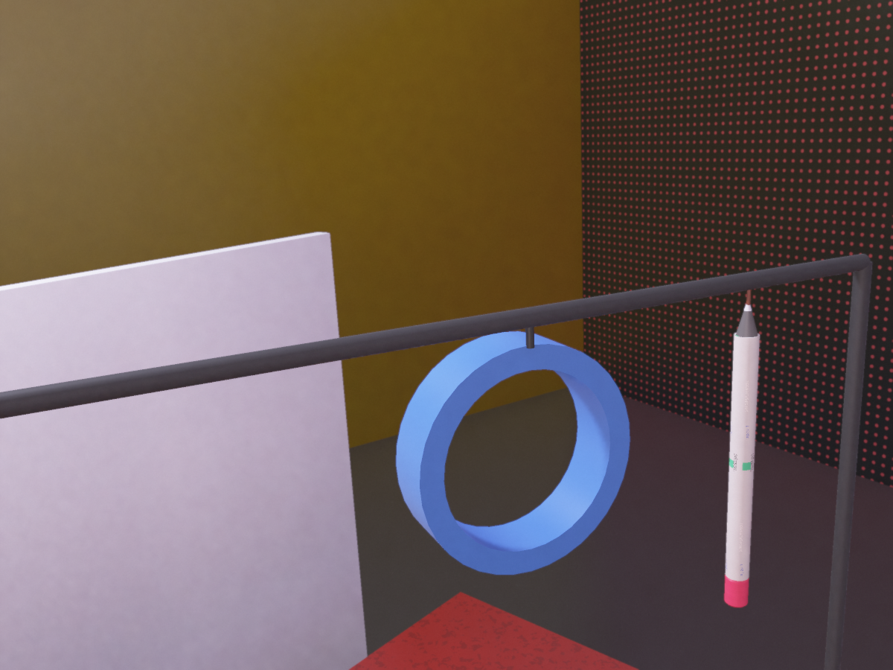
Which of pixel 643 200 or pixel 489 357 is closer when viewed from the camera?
pixel 489 357

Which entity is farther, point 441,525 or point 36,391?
point 441,525

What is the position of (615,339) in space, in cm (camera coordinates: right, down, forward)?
(85.0, 2.4, 412.9)

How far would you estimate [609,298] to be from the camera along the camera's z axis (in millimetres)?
321

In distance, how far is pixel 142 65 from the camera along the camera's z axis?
2.913m

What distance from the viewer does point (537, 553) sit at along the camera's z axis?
336 millimetres

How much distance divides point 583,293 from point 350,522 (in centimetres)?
341.3

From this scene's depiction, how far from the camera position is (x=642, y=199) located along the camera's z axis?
3802 millimetres

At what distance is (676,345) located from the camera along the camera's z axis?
12.424 ft

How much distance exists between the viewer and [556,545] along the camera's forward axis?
0.339 meters

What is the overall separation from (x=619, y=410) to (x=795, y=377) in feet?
10.622

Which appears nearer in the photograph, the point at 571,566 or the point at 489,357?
the point at 489,357

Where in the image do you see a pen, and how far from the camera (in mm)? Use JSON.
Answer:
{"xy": [741, 459], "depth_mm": 370}

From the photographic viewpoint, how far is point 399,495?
317.7cm

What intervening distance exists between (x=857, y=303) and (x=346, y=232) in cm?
317.3

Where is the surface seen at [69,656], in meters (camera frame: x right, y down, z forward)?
(-0.341, 0.290, 0.740)

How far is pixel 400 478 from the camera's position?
325 millimetres

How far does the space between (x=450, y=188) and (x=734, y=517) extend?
11.209 ft
